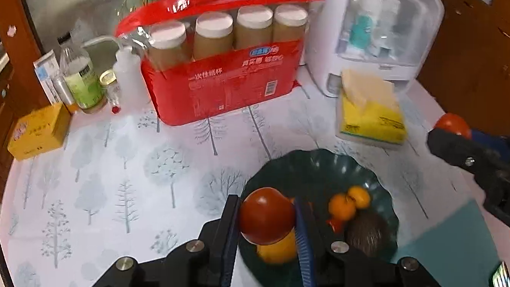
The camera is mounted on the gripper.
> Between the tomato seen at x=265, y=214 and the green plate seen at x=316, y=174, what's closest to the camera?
the tomato
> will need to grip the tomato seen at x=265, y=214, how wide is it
26 millimeters
